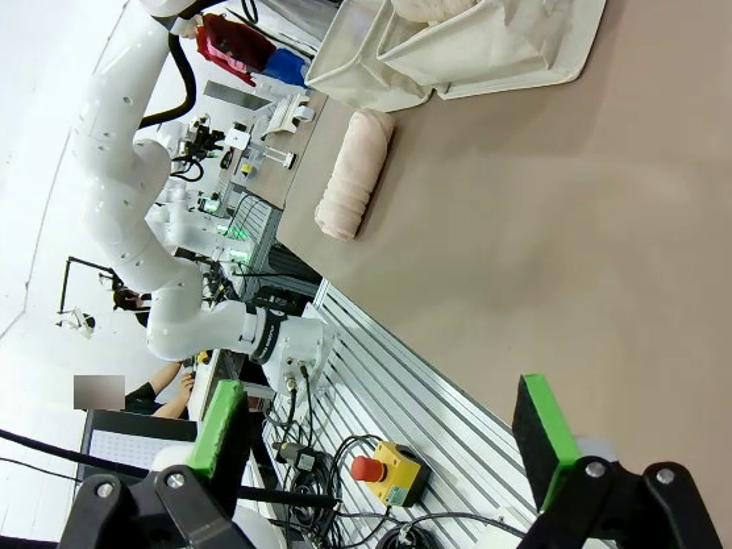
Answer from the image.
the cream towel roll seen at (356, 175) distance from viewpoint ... 74.0 cm.
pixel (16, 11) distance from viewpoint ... 348.5 cm.
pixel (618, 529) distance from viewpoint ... 8.9 cm.
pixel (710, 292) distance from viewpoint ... 26.2 cm.
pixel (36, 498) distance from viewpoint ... 270.6 cm.
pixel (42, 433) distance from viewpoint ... 324.7 cm.
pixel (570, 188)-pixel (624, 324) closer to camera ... Pixel (624, 324).
